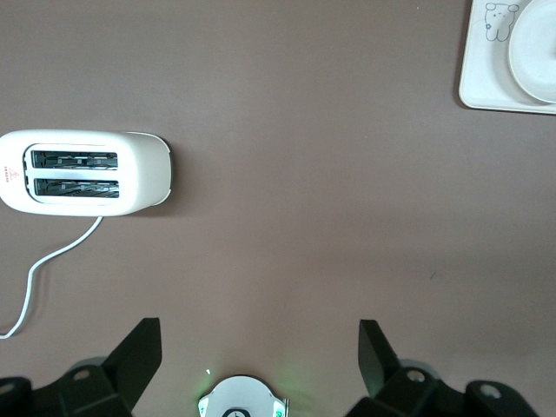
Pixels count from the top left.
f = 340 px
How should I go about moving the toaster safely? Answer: Make sure it is unplugged and cool, then lift it by its sides without tugging the cord.
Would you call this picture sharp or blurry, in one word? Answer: Sharp
How far are the surface at 316,157 and the plate at 533,53 from each other in inches? No need to be exact. Just the number. Answer: 17
How far away does the surface at 326,47 sit from the point where this was shot in inches? No need to be exact. Just the number. Answer: 24
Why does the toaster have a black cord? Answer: It doesn't; the cord is white.
Which is further off, the tray at 486,79 or the surface at 87,373? Answer: tray at 486,79
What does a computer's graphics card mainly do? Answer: Renders images for the display
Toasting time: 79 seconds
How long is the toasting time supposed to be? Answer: The toasting time is 79 seconds.
